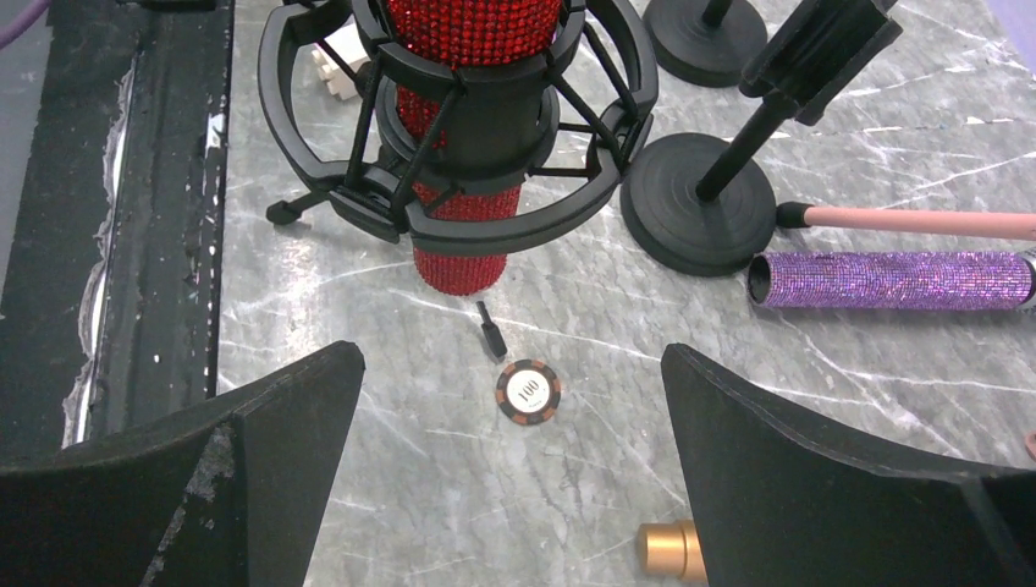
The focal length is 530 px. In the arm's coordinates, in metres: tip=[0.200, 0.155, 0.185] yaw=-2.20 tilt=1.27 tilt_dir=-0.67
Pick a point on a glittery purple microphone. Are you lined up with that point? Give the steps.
Glittery purple microphone: pixel (965, 281)
Spot straight below the gripper: (485, 439)
Offset right in the picture: about 0.317 m
Offset up in the picture: about 0.101 m
Picture right, in the arm's axes = (cos(yaw), sin(yaw)) = (cos(-2.20), sin(-2.20)) = (-0.589, -0.808)
Picture up, in the arm's axes = (-sin(yaw), cos(yaw)) = (0.808, -0.589)
Move = offset right * picture right + offset up * picture up = 0.317 * (-0.589, -0.808) + 0.101 * (0.808, -0.589) = (-0.105, -0.316) m
Target = tip + move = (0.200, 0.155) + (-0.105, -0.316) = (0.095, -0.161) m
Length of the move = sqrt((-0.105)^2 + (-0.316)^2) = 0.333 m
Lined up (within 0.02 m)? 0.333 >= 0.02, so no
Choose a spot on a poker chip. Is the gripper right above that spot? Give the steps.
Poker chip: pixel (527, 384)
Spot straight below the gripper: (485, 439)
Offset right in the picture: about 0.025 m
Offset up in the picture: about 0.034 m
Picture right, in the arm's axes = (cos(yaw), sin(yaw)) = (cos(-2.20), sin(-2.20)) = (-0.589, -0.808)
Picture up, in the arm's axes = (-sin(yaw), cos(yaw)) = (0.808, -0.589)
Move = offset right * picture right + offset up * picture up = 0.025 * (-0.589, -0.808) + 0.034 * (0.808, -0.589) = (0.013, -0.040) m
Target = tip + move = (0.200, 0.155) + (0.013, -0.040) = (0.213, 0.115) m
Length of the move = sqrt(0.013^2 + (-0.040)^2) = 0.042 m
Lined up (within 0.02 m)? 0.042 >= 0.02, so no
